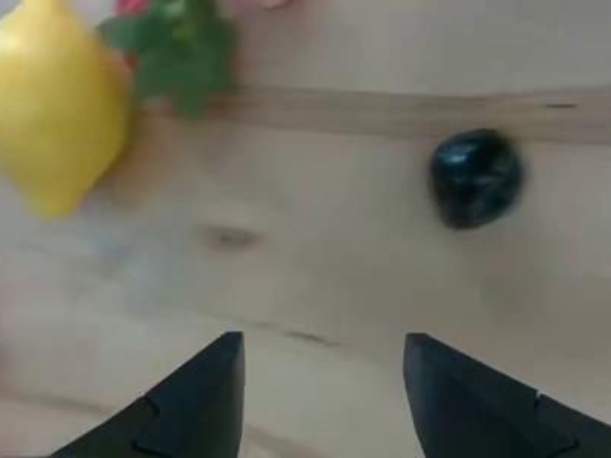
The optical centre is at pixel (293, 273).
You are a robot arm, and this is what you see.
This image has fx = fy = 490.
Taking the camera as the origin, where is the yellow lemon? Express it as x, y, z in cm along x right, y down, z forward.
(-7.3, -5.1, 14.5)
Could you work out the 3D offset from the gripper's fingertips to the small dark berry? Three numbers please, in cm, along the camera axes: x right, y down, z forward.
(3.4, -4.2, 1.2)
